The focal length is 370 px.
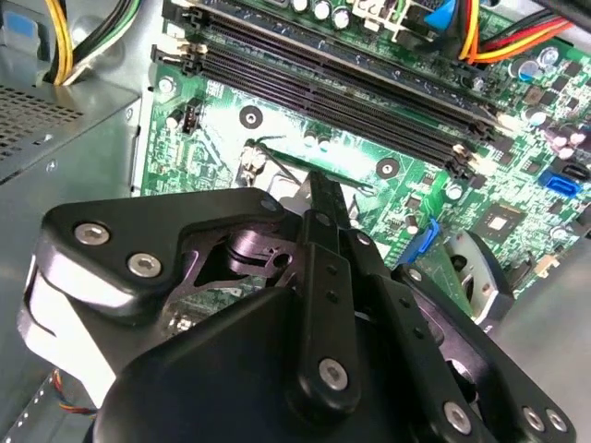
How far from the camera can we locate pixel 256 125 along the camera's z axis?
18.5 cm

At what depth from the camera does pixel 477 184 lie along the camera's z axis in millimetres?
171

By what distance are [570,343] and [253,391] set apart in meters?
0.24

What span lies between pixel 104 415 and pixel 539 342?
26.1cm

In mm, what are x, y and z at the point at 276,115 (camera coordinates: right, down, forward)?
(-9, -52, 182)

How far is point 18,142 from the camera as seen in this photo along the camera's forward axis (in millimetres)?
127

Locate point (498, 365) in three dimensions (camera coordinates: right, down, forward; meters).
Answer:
(0.052, 0.037, 0.092)

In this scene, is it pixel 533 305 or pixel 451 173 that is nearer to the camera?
pixel 451 173

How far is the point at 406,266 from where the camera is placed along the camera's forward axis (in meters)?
0.12

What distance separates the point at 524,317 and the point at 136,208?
0.811ft

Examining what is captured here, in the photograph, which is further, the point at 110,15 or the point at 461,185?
the point at 461,185

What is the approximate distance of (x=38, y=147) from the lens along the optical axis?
129 millimetres

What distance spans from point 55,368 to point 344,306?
0.19 metres

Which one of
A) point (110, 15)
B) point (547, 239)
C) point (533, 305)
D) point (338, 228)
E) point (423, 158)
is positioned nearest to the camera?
point (338, 228)

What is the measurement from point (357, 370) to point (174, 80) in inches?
6.34

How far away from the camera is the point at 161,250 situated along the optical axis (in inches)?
2.97

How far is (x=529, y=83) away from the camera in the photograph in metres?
0.16

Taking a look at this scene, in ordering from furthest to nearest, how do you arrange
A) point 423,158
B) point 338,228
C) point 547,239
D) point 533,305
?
point 533,305, point 547,239, point 423,158, point 338,228

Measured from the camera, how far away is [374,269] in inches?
4.39

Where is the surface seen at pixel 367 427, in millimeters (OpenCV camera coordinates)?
(13, 37, 64)

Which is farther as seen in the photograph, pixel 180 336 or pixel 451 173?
pixel 451 173

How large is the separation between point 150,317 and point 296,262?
4.3 cm

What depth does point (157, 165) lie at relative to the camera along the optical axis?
20.4 cm
